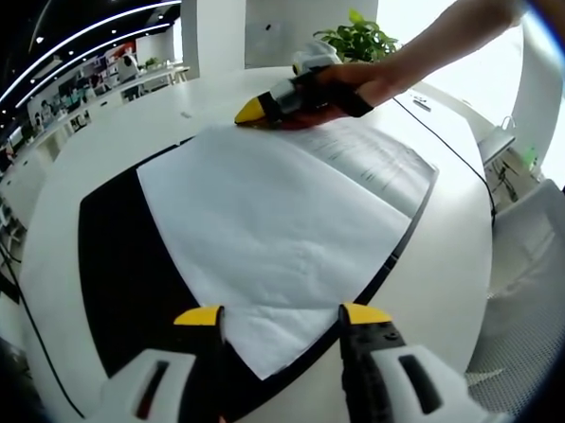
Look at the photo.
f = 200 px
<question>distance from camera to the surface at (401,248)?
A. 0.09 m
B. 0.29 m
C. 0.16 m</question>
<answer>C</answer>
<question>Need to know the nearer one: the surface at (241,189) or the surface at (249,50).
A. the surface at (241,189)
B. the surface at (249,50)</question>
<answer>A</answer>
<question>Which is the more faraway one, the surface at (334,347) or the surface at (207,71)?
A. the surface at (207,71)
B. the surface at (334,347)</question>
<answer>A</answer>
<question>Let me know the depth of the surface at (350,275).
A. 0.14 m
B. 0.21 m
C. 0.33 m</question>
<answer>A</answer>
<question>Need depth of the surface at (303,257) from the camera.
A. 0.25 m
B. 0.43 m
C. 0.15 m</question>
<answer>C</answer>
